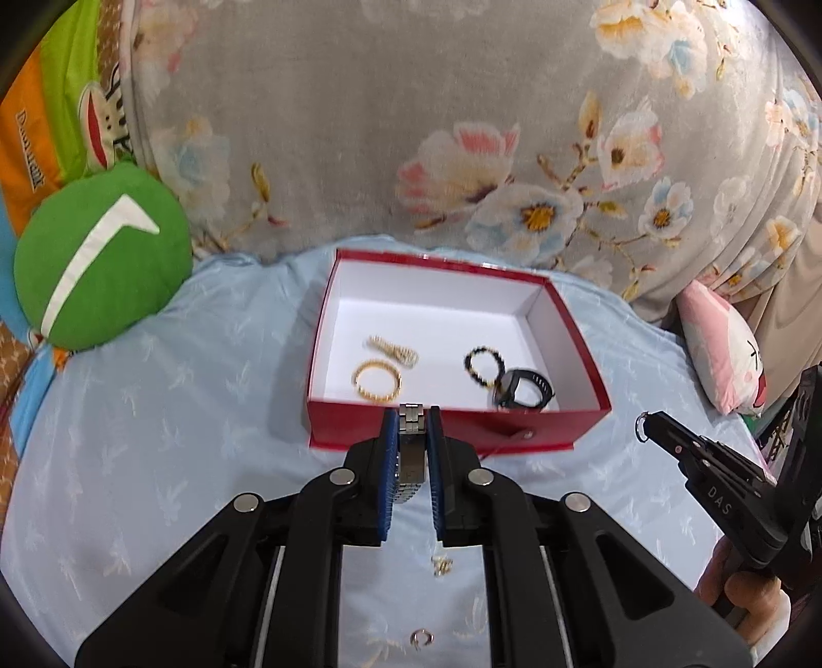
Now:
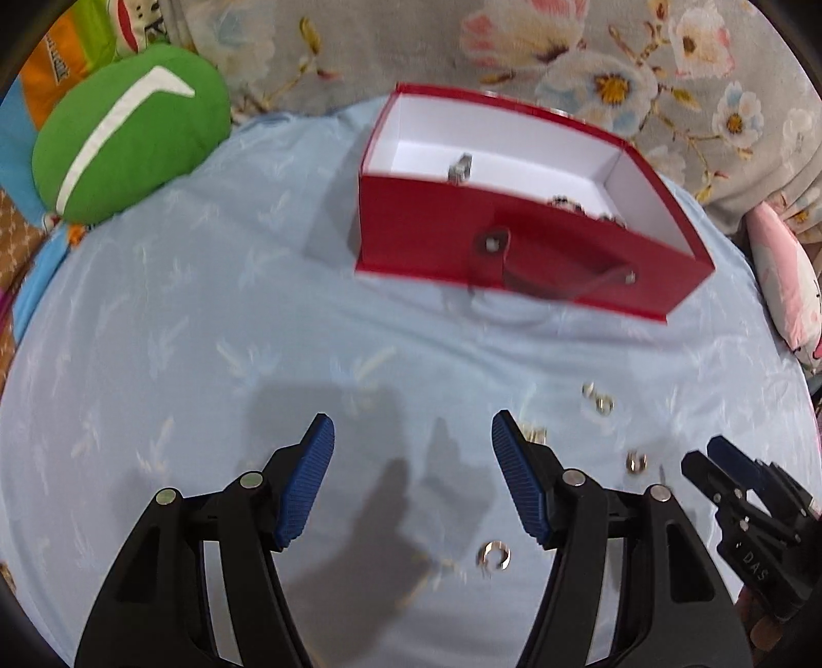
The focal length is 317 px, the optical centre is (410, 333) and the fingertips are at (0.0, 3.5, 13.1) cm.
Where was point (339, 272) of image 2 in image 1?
[297, 450]
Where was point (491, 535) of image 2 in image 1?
[418, 625]
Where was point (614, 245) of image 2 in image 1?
[513, 420]
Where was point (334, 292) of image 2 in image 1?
[295, 465]
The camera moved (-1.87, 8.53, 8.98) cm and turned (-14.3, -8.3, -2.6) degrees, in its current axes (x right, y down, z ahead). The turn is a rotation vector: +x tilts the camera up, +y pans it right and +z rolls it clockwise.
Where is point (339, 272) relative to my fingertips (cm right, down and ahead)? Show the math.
Same point in image 1: (297, 450)
Lens distortion: too large to triangulate
Estimated depth ≈ 24.8 cm
Right of the camera ≈ -5.8 cm
Down from the camera ≈ -5.0 cm
From the fingertips = (right, down, depth) − fingertips = (-5.8, -5.0, 24.8) − (0.0, 3.5, 13.1) = (-5.8, -8.5, 11.7) cm
Between the fingers? no
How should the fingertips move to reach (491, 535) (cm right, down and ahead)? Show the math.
Same point in image 1: (418, 625)
Lens distortion: too large to triangulate
Estimated depth ≈ 15.0 cm
Right of the camera ≈ 4.6 cm
Down from the camera ≈ 11.5 cm
From the fingertips = (right, down, depth) − fingertips = (4.6, 11.5, 15.0) − (0.0, 3.5, 13.1) = (4.6, 8.0, 1.9) cm
Between the fingers? no
